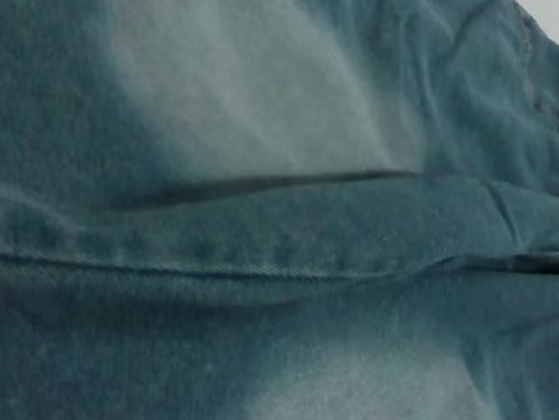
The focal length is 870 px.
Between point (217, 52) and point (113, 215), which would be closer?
point (113, 215)

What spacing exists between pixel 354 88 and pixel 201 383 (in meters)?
0.155

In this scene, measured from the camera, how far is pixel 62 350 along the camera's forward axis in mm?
206

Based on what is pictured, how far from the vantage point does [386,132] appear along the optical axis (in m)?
0.359

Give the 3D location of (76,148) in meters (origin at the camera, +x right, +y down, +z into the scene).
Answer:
(-0.055, -0.017, 0.233)

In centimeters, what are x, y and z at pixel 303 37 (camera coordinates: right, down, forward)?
(0.9, -6.6, 33.3)

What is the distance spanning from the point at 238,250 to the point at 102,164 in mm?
47

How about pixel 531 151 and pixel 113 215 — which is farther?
pixel 531 151

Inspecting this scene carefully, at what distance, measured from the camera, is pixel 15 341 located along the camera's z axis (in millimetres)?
197

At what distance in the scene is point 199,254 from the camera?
21.5cm

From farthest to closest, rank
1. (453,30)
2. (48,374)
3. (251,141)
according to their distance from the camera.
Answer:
(453,30) → (251,141) → (48,374)

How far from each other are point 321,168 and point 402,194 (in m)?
0.033

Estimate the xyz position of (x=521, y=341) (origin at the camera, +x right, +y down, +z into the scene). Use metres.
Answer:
(0.105, 0.058, 0.394)

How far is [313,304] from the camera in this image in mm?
286

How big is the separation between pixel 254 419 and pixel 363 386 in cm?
5.6

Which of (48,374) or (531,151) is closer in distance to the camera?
(48,374)

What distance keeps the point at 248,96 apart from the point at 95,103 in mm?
68

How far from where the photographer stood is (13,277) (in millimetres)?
180

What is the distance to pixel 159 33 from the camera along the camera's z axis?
27.1 centimetres

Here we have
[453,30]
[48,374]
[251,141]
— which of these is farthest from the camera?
[453,30]

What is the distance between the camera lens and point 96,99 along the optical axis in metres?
0.243

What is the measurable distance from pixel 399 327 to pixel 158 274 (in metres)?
0.142

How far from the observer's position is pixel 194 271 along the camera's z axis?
211mm
